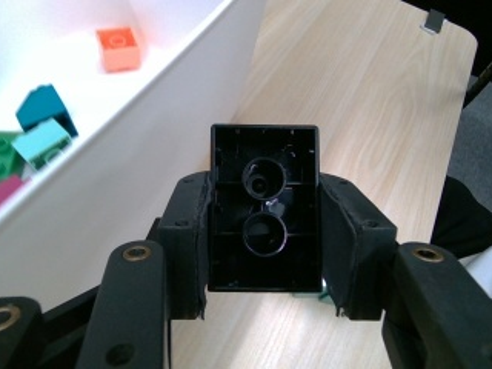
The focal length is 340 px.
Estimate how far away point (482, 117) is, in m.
1.304
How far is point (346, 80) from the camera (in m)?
0.351
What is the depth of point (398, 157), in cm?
30.8
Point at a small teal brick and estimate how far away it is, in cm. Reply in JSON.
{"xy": [39, 145], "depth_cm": 21.9}
